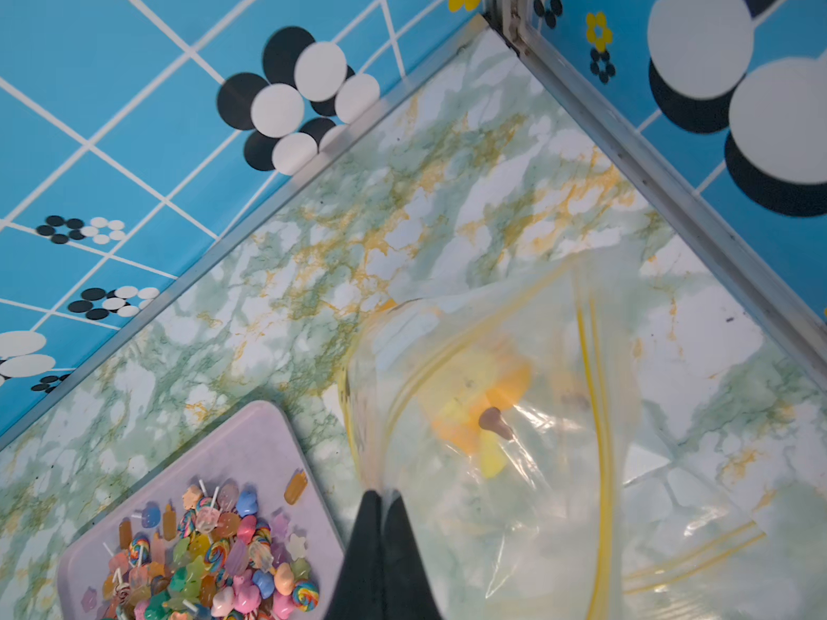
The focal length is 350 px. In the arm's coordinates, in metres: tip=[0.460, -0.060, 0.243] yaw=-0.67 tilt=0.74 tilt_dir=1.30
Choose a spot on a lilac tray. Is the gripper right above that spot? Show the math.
Lilac tray: at (250, 451)
Going straight down, the gripper lands at: (458, 427)
Error right in the image ≈ -0.212 m
Error up in the image ≈ -0.032 m
Image right, in the arm's axes = (cos(yaw), sin(yaw)) = (cos(-0.67), sin(-0.67)) = (0.784, -0.621)
Image up, in the arm's axes = (-sin(yaw), cos(yaw)) = (0.621, 0.784)
Move = error right * image right + error up * image up = -0.212 * (0.784, -0.621) + (-0.032) * (0.621, 0.784) = (-0.186, 0.107) m
Goal = tip + move = (0.460, -0.060) + (-0.186, 0.107) = (0.274, 0.047) m
Distance to move = sqrt((-0.186)^2 + 0.107^2) = 0.215 m
Lined up (within 0.02 m)? 0.215 >= 0.02, so no
